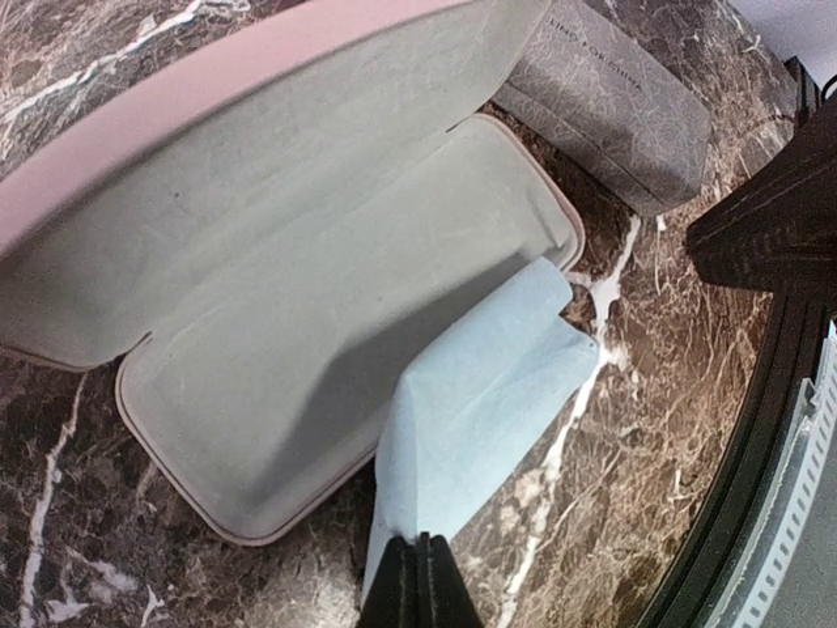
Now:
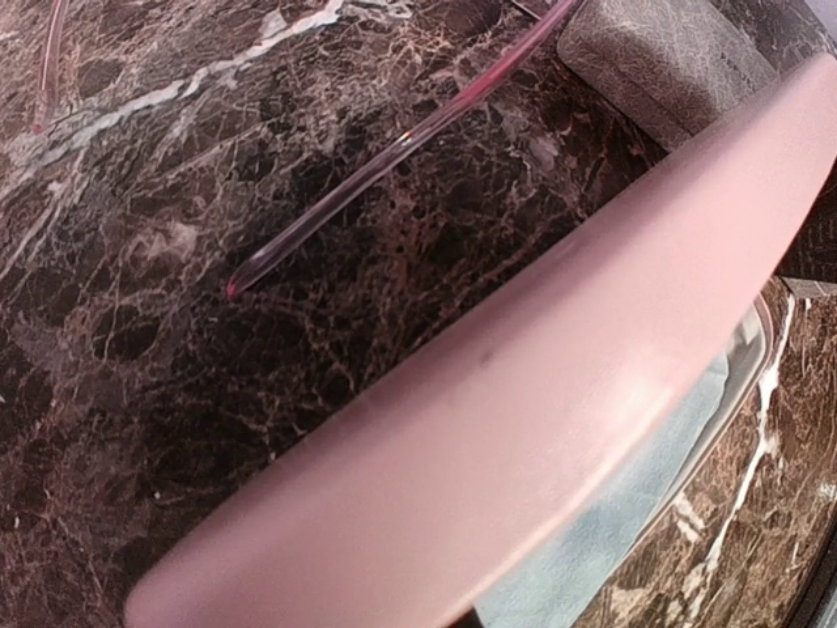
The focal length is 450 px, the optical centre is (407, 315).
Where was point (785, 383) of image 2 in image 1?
[630, 297]
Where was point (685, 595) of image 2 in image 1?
[522, 503]
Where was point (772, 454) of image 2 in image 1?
[619, 366]
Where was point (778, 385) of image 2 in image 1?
[620, 297]
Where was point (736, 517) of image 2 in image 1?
[578, 426]
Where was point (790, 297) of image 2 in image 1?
[633, 216]
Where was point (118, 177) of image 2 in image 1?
[32, 139]
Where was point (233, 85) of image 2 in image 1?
[113, 72]
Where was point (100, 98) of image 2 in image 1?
[25, 87]
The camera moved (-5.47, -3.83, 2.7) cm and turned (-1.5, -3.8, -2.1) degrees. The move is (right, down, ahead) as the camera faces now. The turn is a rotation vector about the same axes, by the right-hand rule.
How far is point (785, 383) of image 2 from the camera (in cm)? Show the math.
Match in image 1: (630, 297)
Lens distortion: too large to triangulate
Depth ≈ 14.5 cm
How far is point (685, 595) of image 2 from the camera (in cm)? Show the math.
Match in image 1: (522, 503)
Lens distortion: too large to triangulate
Depth ≈ 12.2 cm
